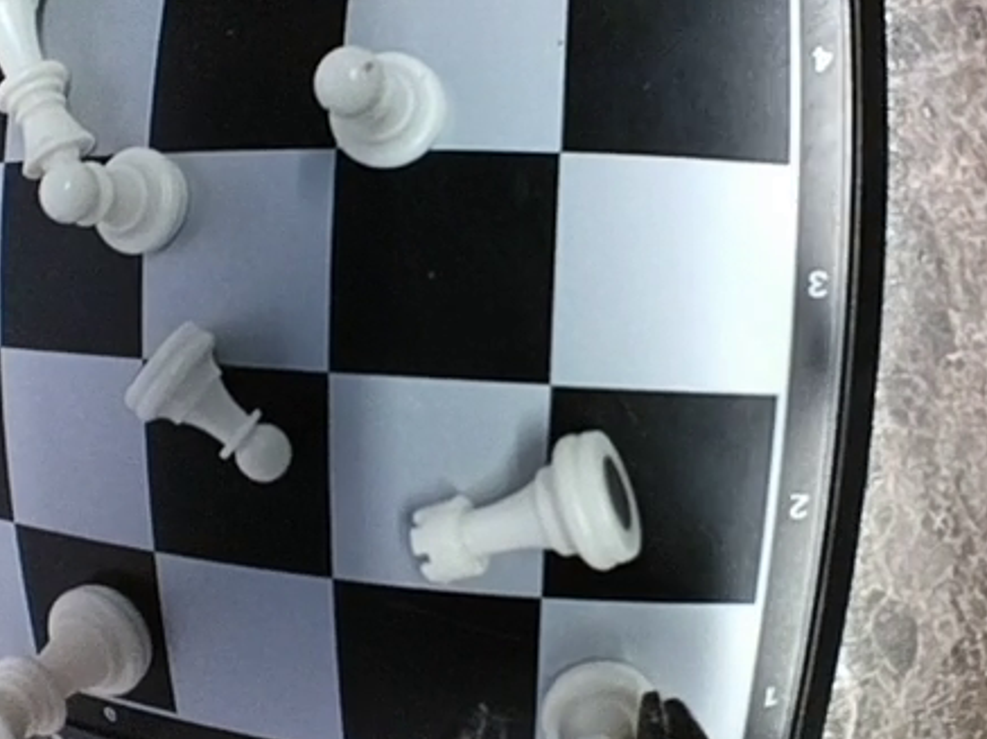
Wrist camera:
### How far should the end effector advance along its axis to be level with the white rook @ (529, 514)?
1.6 cm

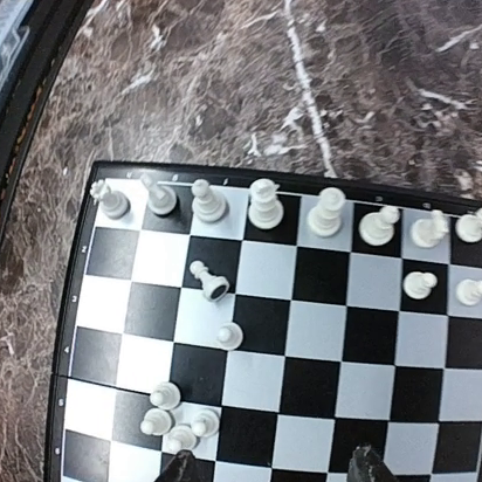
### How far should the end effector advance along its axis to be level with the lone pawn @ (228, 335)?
10.3 cm

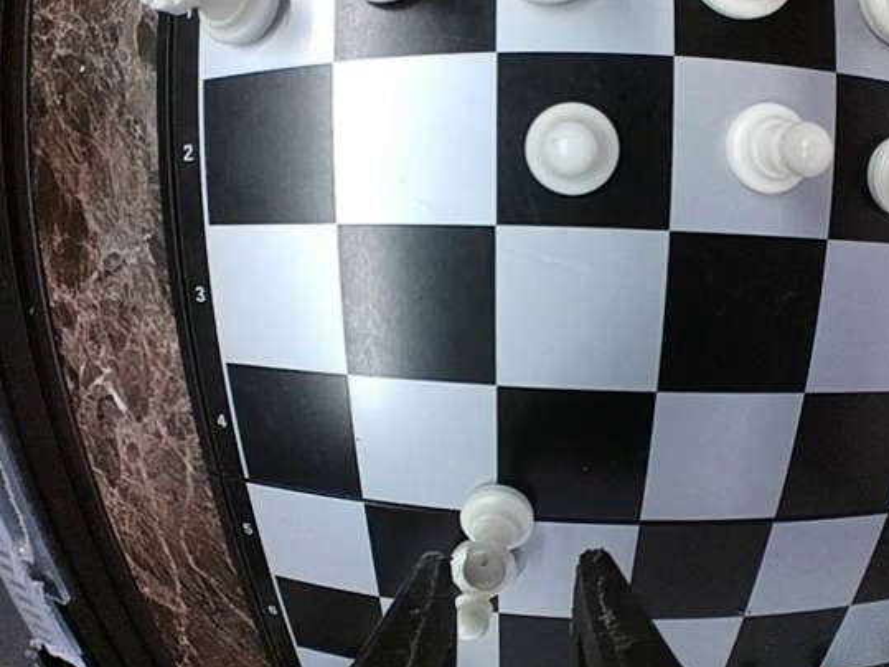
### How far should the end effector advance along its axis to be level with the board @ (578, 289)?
3.2 cm

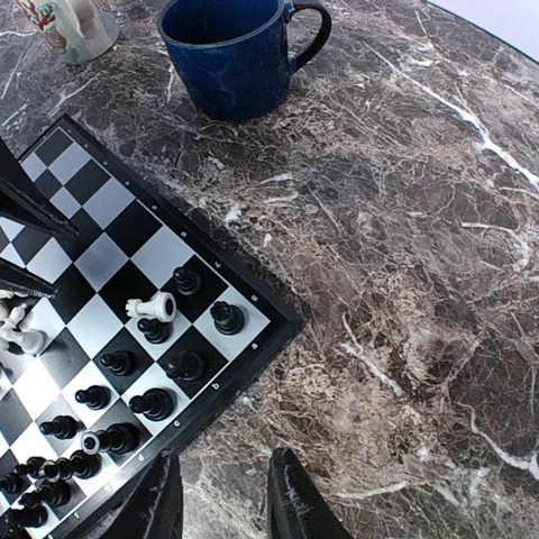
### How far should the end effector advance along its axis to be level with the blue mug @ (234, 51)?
18.9 cm

